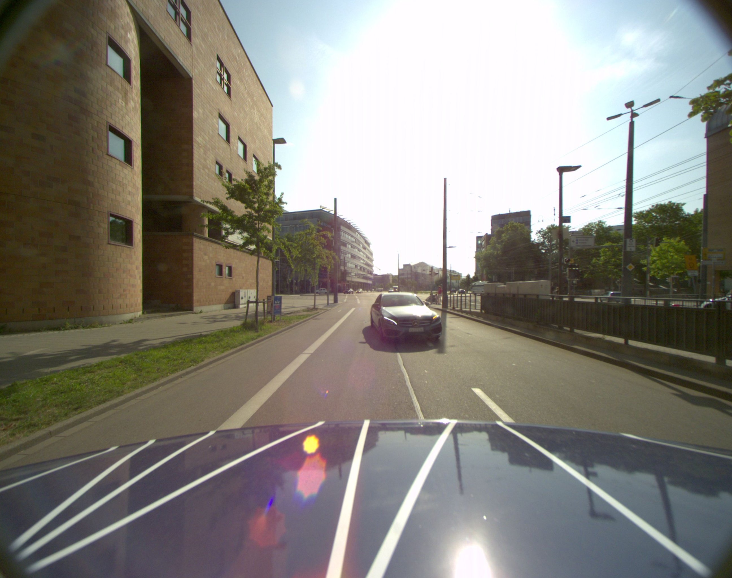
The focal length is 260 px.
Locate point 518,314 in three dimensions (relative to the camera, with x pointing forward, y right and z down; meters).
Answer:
(9.16, 5.39, 0.79)

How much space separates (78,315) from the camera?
8.78 m

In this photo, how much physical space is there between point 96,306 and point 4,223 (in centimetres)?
318

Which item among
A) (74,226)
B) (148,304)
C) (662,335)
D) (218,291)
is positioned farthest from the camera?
(218,291)

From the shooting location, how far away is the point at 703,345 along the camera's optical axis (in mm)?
3977

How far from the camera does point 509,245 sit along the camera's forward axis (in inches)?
2697

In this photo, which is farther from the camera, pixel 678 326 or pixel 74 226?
pixel 74 226

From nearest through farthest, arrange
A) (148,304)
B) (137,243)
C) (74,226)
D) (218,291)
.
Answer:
(74,226)
(137,243)
(148,304)
(218,291)

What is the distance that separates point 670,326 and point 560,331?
2.72m

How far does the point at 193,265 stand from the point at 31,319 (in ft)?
22.4

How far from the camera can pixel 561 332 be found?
7108mm

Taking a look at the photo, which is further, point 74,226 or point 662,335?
point 74,226

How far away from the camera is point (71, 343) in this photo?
282 inches

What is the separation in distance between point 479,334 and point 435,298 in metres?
16.0

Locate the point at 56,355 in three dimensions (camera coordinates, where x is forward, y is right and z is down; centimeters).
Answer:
(593, -719, 148)

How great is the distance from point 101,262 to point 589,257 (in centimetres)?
9104

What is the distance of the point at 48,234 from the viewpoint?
26.8ft

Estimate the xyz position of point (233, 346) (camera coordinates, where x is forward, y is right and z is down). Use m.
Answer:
(7.56, -3.92, 1.59)

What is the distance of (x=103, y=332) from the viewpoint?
9.07 meters

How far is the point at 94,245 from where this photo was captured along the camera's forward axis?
30.1 feet

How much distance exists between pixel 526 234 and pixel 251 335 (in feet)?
260

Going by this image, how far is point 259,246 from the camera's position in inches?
410

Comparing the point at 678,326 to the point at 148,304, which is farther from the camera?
the point at 148,304
